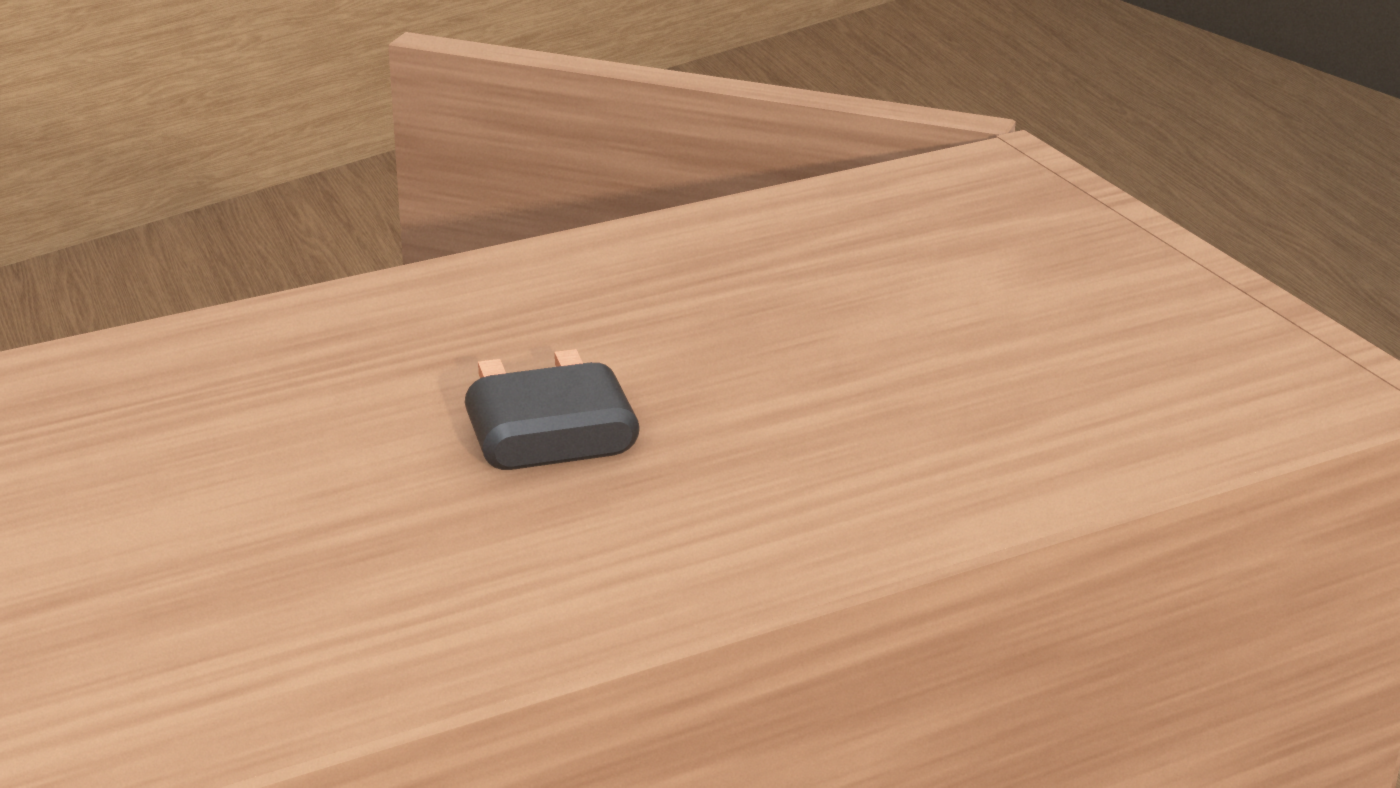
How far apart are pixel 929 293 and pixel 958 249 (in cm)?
3.3

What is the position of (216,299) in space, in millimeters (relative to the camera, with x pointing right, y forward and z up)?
(-755, 3508, 148)

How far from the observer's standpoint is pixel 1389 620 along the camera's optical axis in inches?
25.66

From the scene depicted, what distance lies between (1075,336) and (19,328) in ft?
9.793

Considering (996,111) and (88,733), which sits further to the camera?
(996,111)

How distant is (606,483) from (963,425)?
10.2cm

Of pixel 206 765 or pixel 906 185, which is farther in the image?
pixel 906 185

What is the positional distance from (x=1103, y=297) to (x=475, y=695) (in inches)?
10.47

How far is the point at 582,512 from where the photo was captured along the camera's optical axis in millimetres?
581

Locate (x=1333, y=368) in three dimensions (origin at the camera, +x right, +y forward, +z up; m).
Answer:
(0.183, 0.650, 0.007)

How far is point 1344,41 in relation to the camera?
4.307 metres

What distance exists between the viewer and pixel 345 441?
61.1 centimetres

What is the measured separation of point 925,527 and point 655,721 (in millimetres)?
92

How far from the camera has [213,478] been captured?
59.5 cm

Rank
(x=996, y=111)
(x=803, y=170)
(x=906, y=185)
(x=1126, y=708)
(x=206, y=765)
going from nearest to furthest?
(x=206, y=765)
(x=1126, y=708)
(x=906, y=185)
(x=803, y=170)
(x=996, y=111)

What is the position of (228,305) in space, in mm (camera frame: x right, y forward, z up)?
(-143, 680, 27)

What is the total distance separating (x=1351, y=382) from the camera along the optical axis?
0.643 m

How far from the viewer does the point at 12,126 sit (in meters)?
3.518

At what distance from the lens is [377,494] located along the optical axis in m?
0.588

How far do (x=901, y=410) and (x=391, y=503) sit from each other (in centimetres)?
14.5

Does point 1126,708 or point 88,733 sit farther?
point 1126,708

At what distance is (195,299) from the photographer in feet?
11.507

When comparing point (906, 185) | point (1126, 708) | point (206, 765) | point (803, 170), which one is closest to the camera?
point (206, 765)
